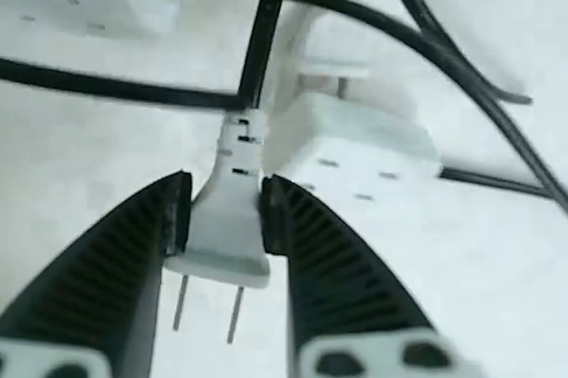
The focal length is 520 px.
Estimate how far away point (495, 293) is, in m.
0.21
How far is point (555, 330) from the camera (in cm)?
22.5
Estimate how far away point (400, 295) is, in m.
0.09
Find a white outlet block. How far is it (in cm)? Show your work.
Location: (335, 146)
Edges: (340, 195), (367, 108)
Size in pixels = √((367 - 340)² + (195 - 108)²) = 91 px
Actual size ≈ 2.7 cm
Depth = focal length × actual size / size in pixels = 520 × 2.7 / 91 = 15.4 cm
